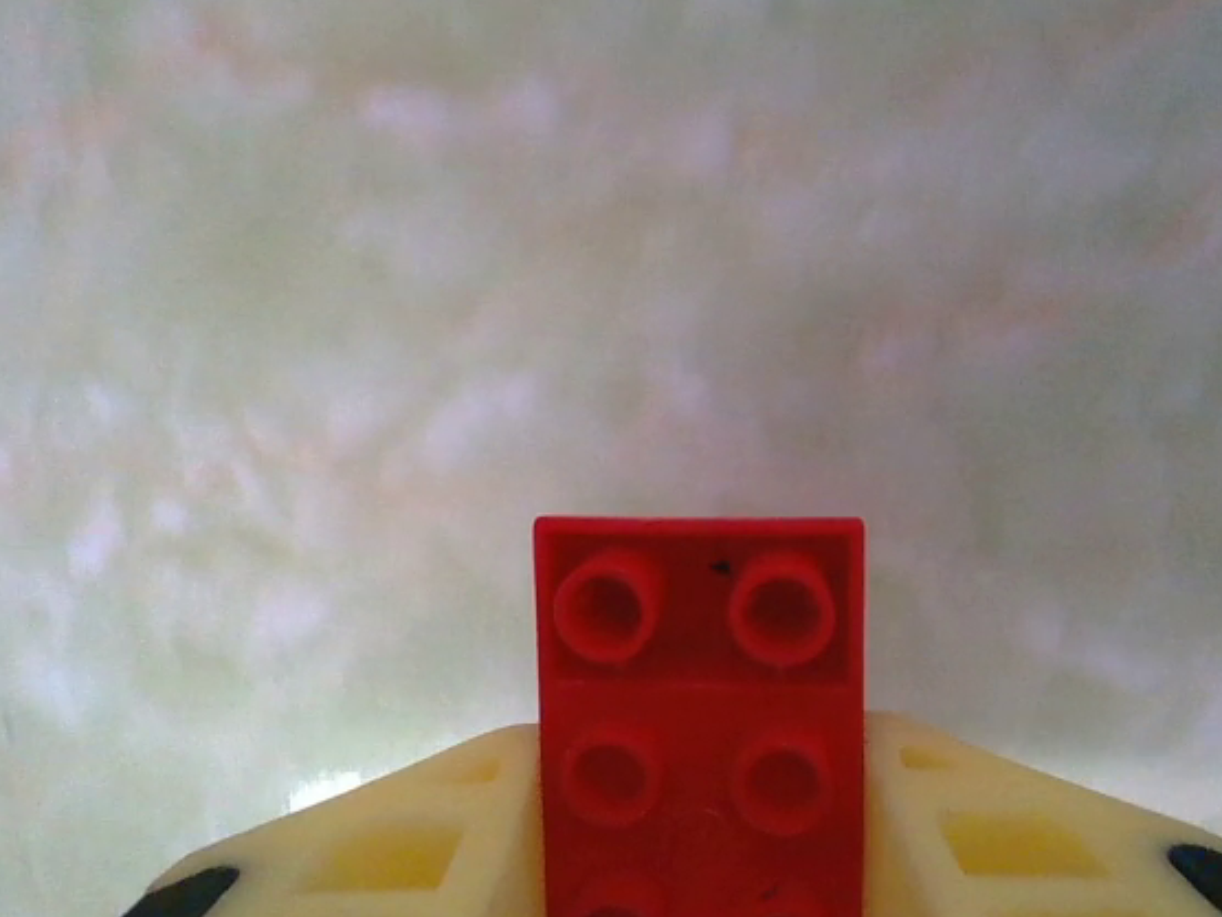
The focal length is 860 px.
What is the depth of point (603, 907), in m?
0.077
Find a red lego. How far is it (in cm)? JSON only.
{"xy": [700, 638], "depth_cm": 7.8}
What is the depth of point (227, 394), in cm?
14.9
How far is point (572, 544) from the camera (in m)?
0.080
